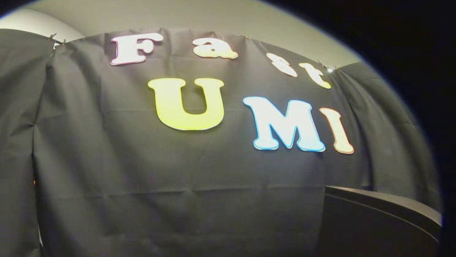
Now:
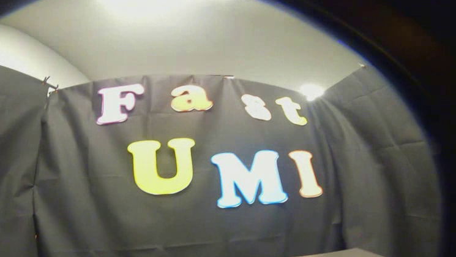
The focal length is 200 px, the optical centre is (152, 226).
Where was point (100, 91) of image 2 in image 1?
[114, 39]
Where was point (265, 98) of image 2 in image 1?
[288, 60]
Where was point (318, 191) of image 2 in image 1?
[350, 149]
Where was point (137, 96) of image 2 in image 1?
[155, 42]
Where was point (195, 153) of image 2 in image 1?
[225, 94]
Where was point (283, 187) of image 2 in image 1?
[319, 137]
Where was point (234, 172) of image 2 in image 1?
[268, 115]
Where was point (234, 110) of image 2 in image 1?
[261, 63]
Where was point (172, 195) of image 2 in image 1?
[202, 131]
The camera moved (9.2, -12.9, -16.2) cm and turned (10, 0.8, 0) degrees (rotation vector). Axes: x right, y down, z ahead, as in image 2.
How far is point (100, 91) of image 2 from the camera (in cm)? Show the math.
Match in image 1: (114, 39)
Lens distortion: too large to triangulate
Depth ≈ 90.5 cm
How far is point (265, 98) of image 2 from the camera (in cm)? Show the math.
Match in image 1: (288, 60)
Lens distortion: too large to triangulate
Depth ≈ 83.3 cm
